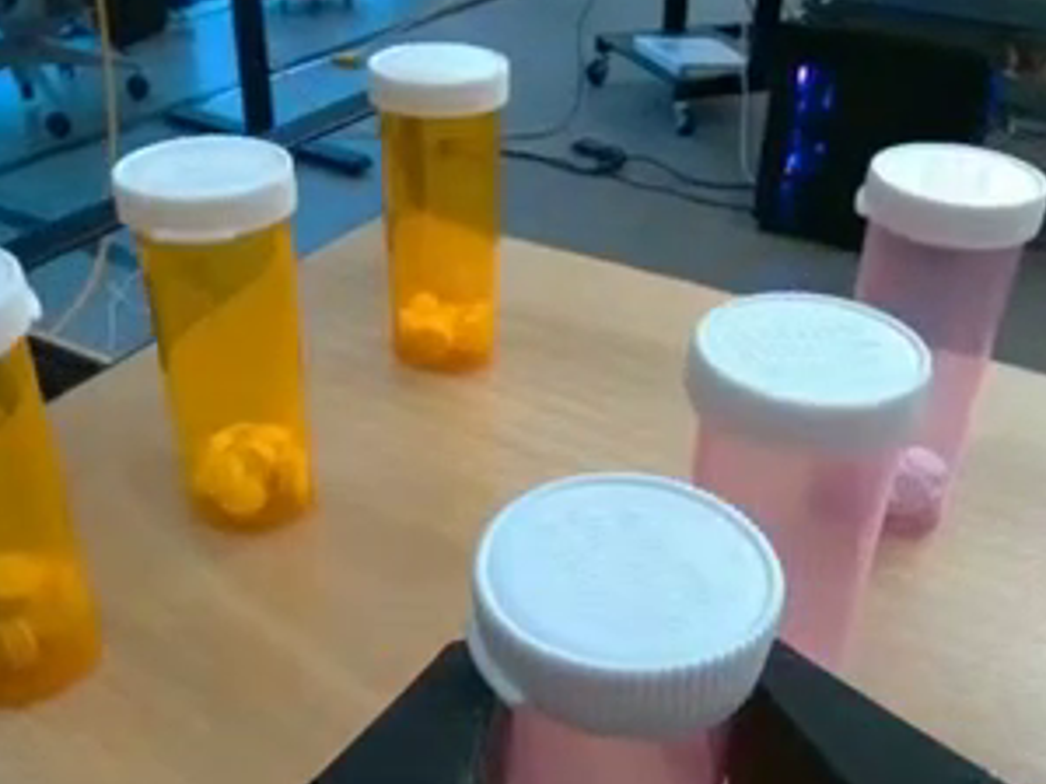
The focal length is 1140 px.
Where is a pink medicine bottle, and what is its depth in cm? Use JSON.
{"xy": [809, 369], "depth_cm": 12.6}
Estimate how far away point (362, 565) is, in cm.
18.9
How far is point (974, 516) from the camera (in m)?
0.202
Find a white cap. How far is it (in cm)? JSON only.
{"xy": [627, 572], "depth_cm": 8.7}
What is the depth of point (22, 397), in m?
0.144
